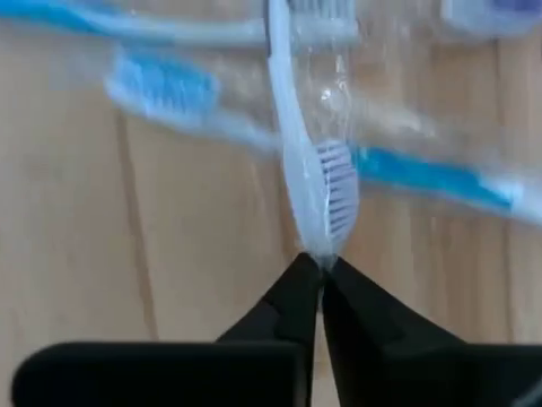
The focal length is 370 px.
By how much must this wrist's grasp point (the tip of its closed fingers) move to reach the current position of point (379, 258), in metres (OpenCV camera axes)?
(0.022, -0.001, 0.012)

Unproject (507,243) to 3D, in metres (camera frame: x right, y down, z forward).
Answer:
(0.081, 0.014, 0.122)

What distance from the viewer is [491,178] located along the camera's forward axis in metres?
0.12

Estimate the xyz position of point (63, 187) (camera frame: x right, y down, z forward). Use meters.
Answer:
(-0.063, -0.005, 0.114)

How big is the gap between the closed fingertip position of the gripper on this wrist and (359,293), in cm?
3.2

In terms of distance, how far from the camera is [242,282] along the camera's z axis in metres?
0.12

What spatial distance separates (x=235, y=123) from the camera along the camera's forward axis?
112mm

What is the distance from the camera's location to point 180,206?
116 millimetres

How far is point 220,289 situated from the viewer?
0.12 metres

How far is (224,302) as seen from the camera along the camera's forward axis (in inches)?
4.72

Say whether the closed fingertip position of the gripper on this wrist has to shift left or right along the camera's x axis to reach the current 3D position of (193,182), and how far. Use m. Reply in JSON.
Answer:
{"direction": "left", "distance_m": 0.038}

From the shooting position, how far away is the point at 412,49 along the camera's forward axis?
11.4 cm

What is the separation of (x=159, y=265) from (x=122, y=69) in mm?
60

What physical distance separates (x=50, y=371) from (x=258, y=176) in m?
0.09

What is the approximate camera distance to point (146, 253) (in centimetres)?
11.7

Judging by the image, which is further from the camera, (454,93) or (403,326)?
(454,93)

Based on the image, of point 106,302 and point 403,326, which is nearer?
point 403,326

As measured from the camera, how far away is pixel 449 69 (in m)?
0.12

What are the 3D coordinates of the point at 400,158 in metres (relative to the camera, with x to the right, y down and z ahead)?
(0.041, -0.014, 0.115)

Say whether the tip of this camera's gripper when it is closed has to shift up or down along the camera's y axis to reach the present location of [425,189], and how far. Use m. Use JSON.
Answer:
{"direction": "up", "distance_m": 0.023}

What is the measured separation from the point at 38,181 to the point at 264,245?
0.236 ft

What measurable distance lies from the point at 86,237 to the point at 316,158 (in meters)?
0.07

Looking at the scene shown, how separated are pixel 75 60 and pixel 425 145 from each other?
0.11 m

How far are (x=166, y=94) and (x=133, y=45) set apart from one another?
19 millimetres
